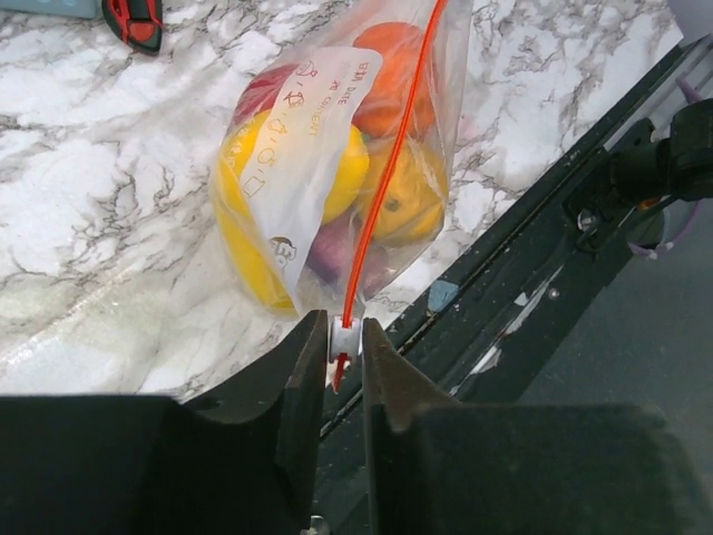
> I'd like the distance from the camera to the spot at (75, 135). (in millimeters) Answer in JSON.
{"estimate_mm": 310}
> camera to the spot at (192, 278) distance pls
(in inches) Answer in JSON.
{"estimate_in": 13.2}
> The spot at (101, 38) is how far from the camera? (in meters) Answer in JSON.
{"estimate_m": 0.321}
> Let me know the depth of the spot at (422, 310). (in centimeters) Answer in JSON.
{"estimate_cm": 41.4}
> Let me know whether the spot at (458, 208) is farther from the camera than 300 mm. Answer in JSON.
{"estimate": true}
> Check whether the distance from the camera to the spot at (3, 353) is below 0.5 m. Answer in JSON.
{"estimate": true}
